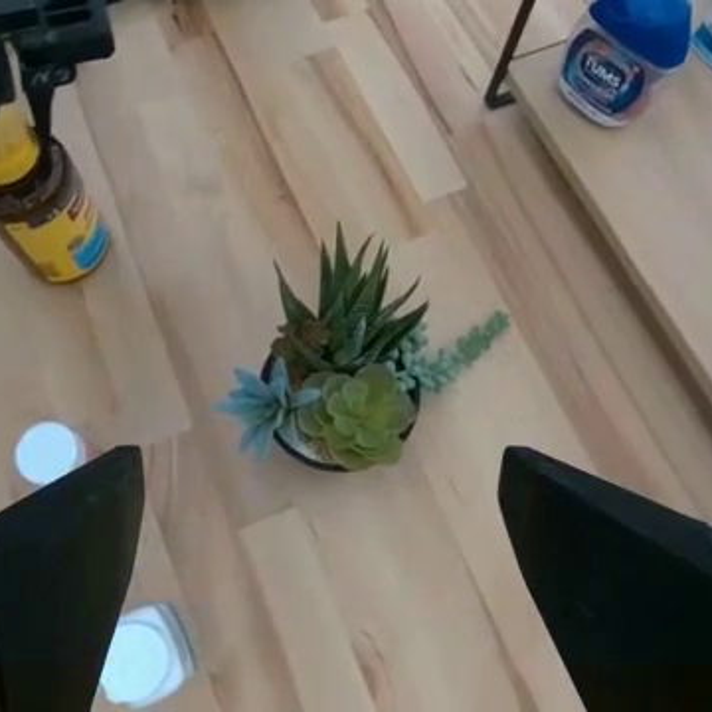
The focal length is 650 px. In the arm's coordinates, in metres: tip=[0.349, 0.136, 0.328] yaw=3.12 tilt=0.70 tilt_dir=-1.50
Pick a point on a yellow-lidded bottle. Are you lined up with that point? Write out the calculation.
Yellow-lidded bottle: pixel (24, 186)
Where the gripper would land, going straight down: (325, 559)
Gap right in the image ≈ -0.187 m
Gap up in the image ≈ 0.223 m
Image right, in the arm's axes = (cos(yaw), sin(yaw)) = (cos(3.12), sin(3.12)) = (-1.000, 0.022)
Image up, in the arm's axes = (-sin(yaw), cos(yaw)) = (-0.022, -1.000)
Move = gap right × image right + gap up × image up = -0.187 × (-1.000, 0.022) + 0.223 × (-0.022, -1.000) = (0.182, -0.227) m
New position = tip + move = (0.349, 0.136) + (0.182, -0.227) = (0.531, -0.091) m
Length of the move = √(0.182² + (-0.227)²) = 0.291 m
Lined up (within 0.02 m)? 0.291 ≥ 0.02, so no
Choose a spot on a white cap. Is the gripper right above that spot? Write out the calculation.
White cap: pixel (50, 453)
Where the gripper would land, going straight down: (325, 559)
Gap right in the image ≈ -0.164 m
Gap up in the image ≈ 0.057 m
Image right, in the arm's axes = (cos(yaw), sin(yaw)) = (cos(3.12), sin(3.12)) = (-1.000, 0.022)
Image up, in the arm's axes = (-sin(yaw), cos(yaw)) = (-0.022, -1.000)
Move = gap right × image right + gap up × image up = -0.164 × (-1.000, 0.022) + 0.057 × (-0.022, -1.000) = (0.163, -0.061) m
New position = tip + move = (0.349, 0.136) + (0.163, -0.061) = (0.512, 0.075) m
Length of the move = √(0.163² + (-0.061)²) = 0.174 m
Lined up (within 0.02 m)? 0.174 ≥ 0.02, so no
